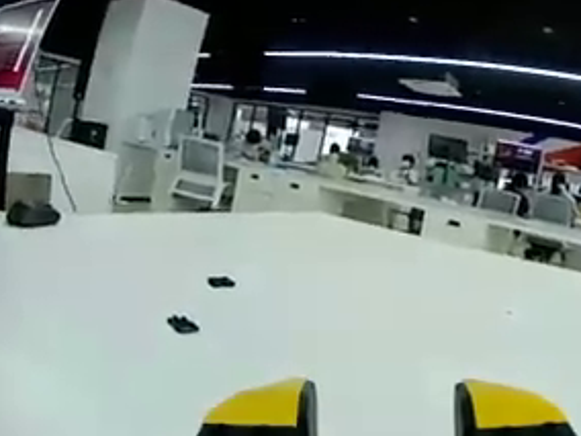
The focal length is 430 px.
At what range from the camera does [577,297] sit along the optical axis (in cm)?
69.4

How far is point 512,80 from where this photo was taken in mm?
4198

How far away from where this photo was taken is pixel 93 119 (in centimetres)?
469.1

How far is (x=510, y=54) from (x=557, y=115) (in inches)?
37.54

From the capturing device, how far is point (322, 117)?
5194 mm

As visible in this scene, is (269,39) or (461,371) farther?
(269,39)

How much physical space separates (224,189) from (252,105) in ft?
7.330

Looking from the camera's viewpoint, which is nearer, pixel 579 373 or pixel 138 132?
pixel 579 373

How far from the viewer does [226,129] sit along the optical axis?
5725 millimetres

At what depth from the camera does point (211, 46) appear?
569.6 cm

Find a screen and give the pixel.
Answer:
(7, 50)

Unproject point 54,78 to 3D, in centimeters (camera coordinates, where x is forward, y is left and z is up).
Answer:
(480.1, 315.6, 169.4)

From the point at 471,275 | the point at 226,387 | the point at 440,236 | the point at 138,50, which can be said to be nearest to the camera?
the point at 226,387

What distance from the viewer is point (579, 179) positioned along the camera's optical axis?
400.3cm

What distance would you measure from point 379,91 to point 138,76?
2.861 m

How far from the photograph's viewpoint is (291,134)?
5273mm

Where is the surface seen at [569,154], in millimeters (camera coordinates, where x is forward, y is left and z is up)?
(4069, -3085, 715)

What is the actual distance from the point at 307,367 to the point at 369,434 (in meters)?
0.097
